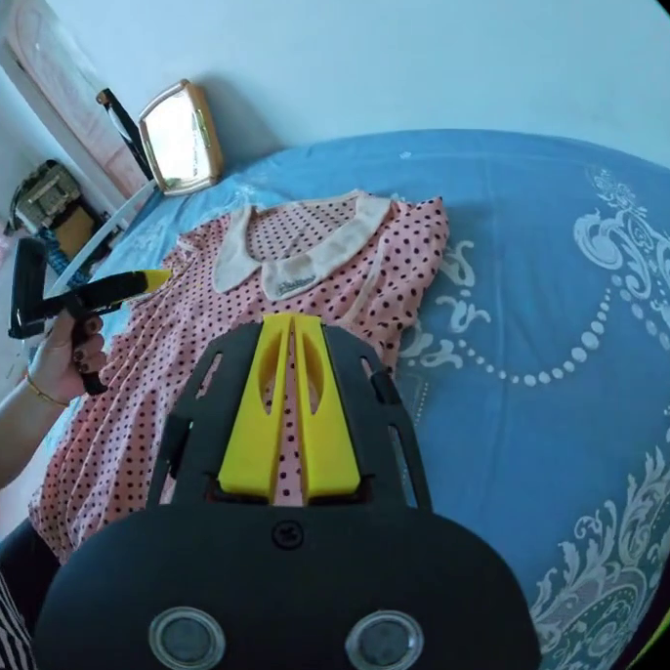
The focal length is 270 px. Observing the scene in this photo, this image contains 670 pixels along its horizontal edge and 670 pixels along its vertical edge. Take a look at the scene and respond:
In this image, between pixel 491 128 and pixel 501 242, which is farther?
pixel 491 128

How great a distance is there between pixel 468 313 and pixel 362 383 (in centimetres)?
20.7

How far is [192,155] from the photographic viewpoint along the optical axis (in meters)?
0.654

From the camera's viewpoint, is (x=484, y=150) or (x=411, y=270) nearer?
(x=411, y=270)

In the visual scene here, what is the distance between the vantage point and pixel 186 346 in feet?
1.108

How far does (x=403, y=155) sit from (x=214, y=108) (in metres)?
0.598

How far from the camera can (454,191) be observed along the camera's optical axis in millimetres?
344

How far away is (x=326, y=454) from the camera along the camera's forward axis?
0.067 meters

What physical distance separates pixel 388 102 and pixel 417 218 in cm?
39.8

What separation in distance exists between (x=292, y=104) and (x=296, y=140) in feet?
0.348

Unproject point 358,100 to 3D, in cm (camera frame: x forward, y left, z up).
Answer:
(47.8, -7.5, 51.8)

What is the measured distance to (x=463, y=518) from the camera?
0.163 m

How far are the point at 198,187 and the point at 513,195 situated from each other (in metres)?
0.825

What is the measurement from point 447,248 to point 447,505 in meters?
0.260

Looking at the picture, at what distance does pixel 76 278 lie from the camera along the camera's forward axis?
1.471 metres

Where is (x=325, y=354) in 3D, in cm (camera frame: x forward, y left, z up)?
(9.8, 0.3, -0.7)

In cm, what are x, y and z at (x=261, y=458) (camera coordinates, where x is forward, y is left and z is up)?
(6.4, 1.8, -3.1)

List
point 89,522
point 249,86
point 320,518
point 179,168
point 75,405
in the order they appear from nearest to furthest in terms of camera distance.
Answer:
point 320,518
point 89,522
point 75,405
point 249,86
point 179,168

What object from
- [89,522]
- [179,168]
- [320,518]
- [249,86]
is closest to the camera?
[320,518]

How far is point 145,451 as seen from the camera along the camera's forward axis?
260 millimetres

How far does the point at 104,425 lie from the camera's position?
0.968 feet

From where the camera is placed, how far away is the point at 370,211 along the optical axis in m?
0.360

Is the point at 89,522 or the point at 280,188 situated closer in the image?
the point at 89,522
